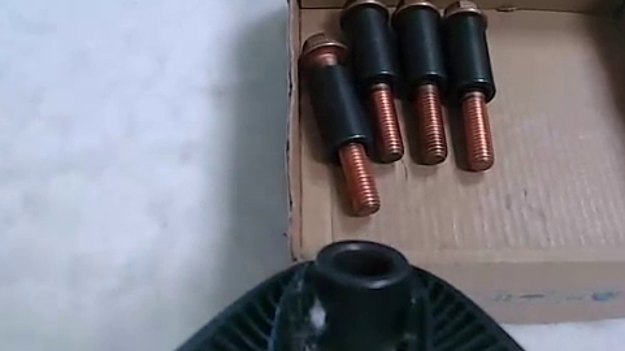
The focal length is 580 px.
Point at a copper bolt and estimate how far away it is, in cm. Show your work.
Location: (428, 100)
Endpoints: (426, 83), (435, 163)
Span in pixels = √((435 - 426)² + (163 - 83)²) = 81 px
Real span ≈ 3.2 cm
Depth = focal length · real span / span in pixels = 580 · 3.2 / 81 = 22.9 cm
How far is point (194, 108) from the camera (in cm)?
22.6
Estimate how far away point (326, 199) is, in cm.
21.0
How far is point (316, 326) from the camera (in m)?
0.12
